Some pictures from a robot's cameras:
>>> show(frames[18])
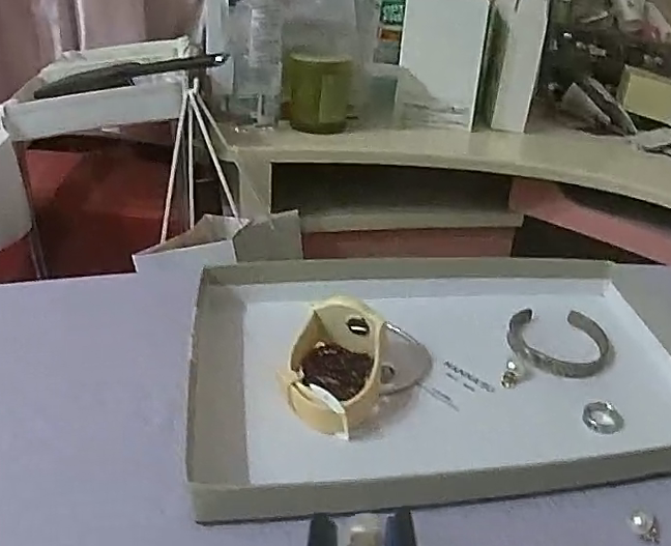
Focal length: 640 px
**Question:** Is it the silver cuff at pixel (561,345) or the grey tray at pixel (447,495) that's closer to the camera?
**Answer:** The grey tray.

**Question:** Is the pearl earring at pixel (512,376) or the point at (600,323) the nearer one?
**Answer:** The pearl earring at pixel (512,376).

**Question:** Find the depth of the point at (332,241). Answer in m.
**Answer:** 0.812m.

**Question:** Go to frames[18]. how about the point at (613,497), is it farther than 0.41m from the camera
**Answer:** No.

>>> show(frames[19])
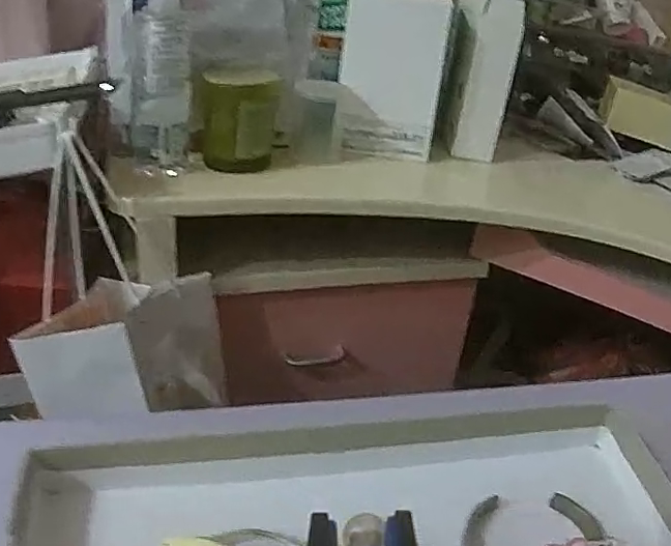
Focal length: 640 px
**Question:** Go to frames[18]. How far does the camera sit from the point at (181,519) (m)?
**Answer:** 0.265m.

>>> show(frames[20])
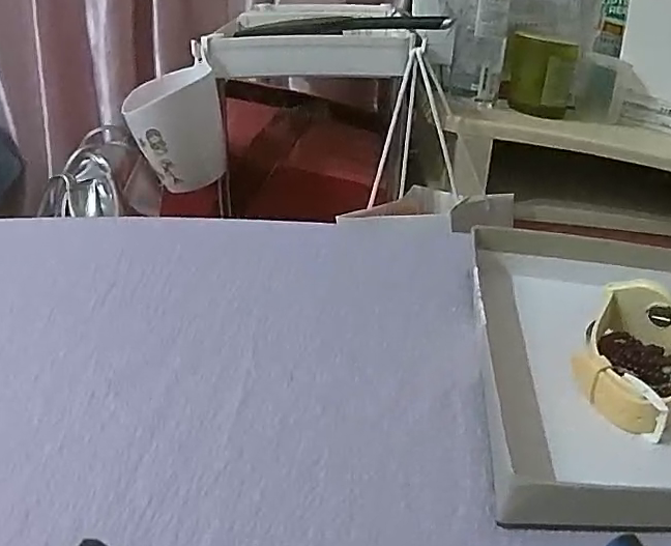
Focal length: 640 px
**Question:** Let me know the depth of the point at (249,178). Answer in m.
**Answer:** 0.692m.

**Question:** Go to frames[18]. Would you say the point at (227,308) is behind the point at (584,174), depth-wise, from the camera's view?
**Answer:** No.

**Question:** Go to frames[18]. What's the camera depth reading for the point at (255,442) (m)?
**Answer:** 0.308m.

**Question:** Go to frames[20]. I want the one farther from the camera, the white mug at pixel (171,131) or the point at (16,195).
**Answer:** The point at (16,195).

